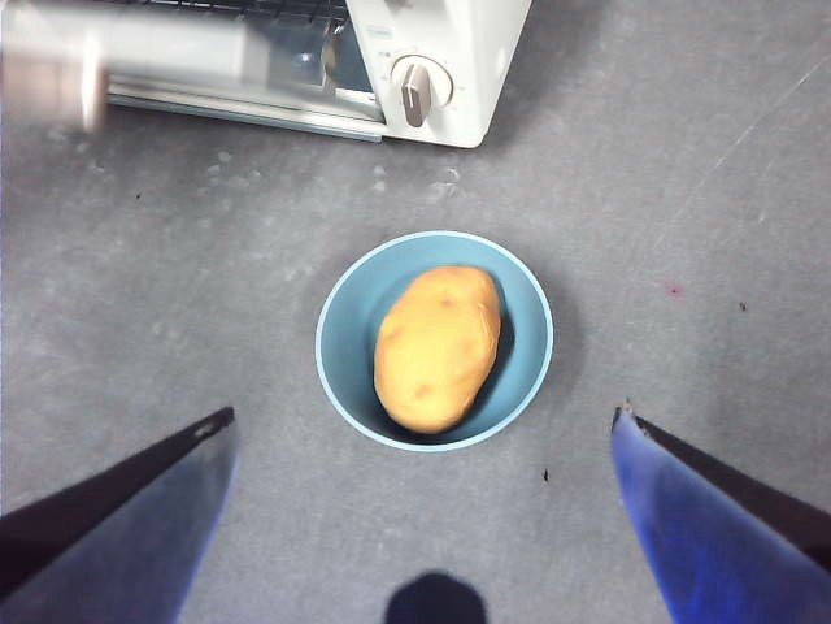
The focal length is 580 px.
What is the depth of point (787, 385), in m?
0.313
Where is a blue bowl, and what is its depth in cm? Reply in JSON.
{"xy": [361, 298], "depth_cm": 32.9}
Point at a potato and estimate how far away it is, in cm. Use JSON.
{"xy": [439, 330], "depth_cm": 29.4}
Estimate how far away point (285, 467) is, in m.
0.332
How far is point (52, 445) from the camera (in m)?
0.355
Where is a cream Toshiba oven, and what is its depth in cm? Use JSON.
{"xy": [370, 70], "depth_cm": 34.1}
